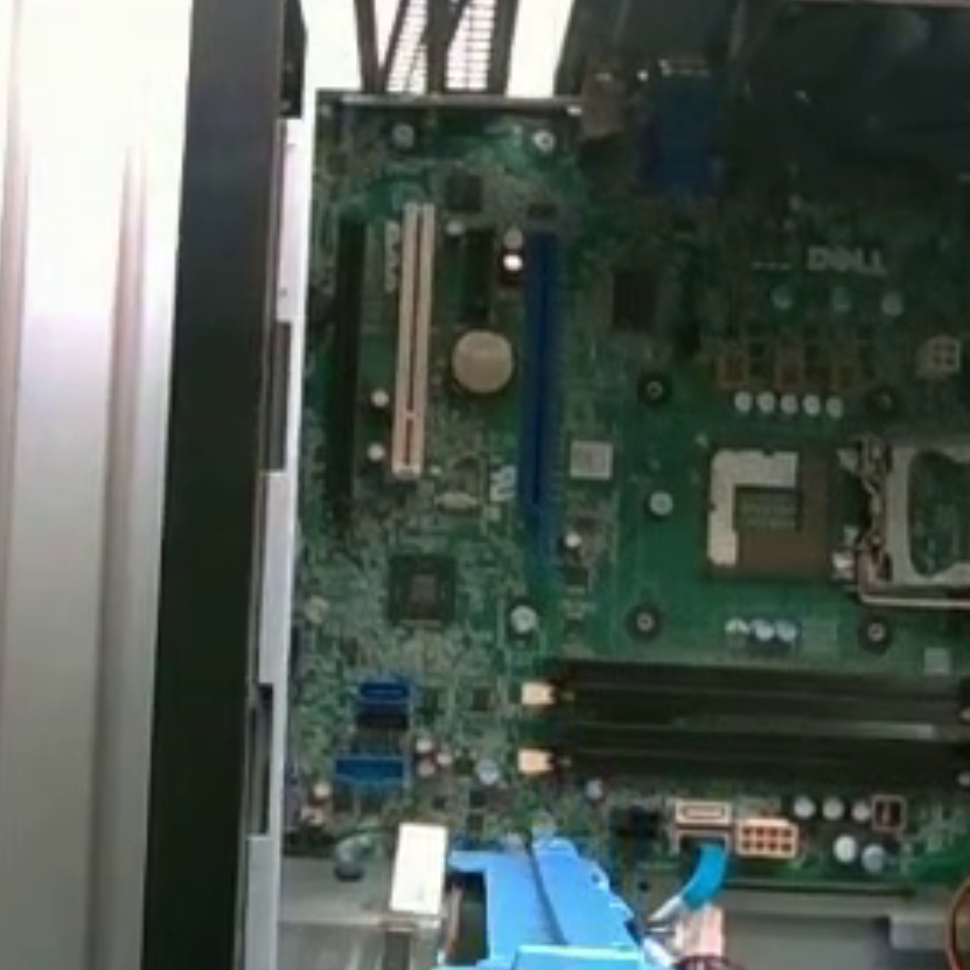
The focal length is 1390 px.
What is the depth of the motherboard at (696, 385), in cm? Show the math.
Actual size ≈ 22.6 cm
Opposite edges: (665, 854), (714, 120)
Size in pixels = sqrt((714 - 665)^2 + (854 - 120)^2) = 736 px
Depth = focal length * actual size / size in pixels = 1390 * 22.6 / 736 = 42.7 cm
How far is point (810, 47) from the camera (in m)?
0.332
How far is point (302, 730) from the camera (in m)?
0.437
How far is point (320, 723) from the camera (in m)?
0.437
